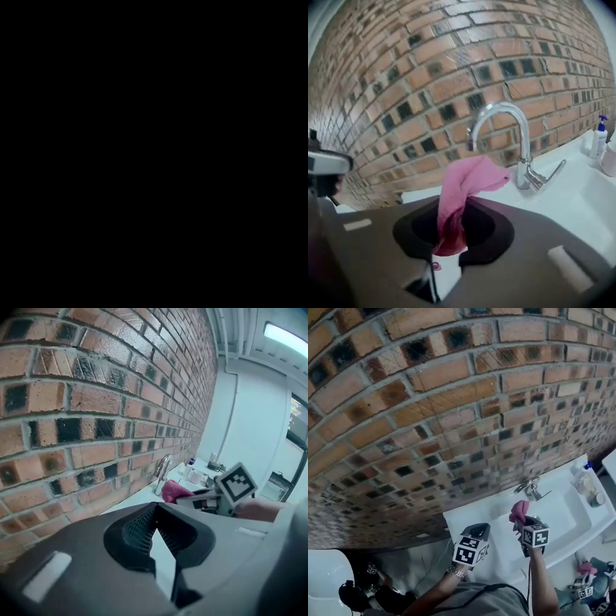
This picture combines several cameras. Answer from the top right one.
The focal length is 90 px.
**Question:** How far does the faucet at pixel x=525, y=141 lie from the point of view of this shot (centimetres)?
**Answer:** Approx. 18.8cm.

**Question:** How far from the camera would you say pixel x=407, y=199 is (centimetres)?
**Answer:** Approx. 34.9cm.

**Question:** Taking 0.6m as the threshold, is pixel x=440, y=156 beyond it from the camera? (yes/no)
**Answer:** No.

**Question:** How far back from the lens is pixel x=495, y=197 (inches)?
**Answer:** Approx. 10.3in.

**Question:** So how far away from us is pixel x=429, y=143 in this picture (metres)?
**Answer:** Approx. 0.265m.

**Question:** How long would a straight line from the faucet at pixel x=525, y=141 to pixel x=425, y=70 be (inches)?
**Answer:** Approx. 12.0in.

